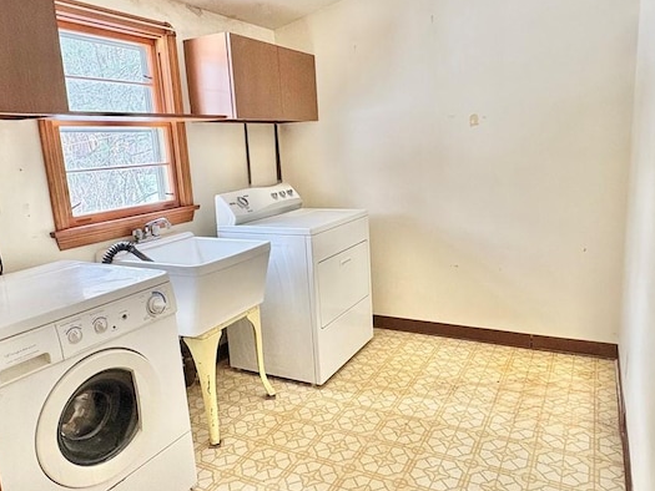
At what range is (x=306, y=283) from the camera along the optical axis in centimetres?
258

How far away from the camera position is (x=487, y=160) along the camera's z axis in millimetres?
2859

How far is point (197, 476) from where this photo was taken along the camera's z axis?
80.3 inches

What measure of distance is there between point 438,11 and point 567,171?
4.01ft

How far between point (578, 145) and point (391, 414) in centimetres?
178

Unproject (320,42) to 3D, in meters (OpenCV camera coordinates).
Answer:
(-0.05, -1.38, 3.24)

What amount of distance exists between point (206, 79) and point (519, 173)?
1.87 meters

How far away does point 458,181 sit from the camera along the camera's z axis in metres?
2.98

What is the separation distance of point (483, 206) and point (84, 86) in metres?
2.26

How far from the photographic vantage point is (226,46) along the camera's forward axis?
255cm

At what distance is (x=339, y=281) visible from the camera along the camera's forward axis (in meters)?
2.79

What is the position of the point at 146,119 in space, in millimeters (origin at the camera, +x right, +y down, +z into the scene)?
(-792, -557, 2130)

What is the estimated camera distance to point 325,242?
2.63m

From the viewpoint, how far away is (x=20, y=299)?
1583 mm

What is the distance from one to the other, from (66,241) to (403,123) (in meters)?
2.03

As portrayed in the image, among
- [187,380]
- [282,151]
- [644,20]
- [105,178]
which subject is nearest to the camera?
[644,20]

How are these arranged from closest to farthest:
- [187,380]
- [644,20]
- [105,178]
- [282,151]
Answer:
[644,20] → [105,178] → [187,380] → [282,151]

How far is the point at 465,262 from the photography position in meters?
3.06

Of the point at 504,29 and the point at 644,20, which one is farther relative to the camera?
the point at 504,29

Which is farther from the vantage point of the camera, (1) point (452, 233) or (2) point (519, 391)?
(1) point (452, 233)

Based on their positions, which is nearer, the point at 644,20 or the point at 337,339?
the point at 644,20

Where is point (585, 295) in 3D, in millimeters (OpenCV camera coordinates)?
(1519, 296, 2762)

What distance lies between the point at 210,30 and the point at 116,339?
6.59 ft
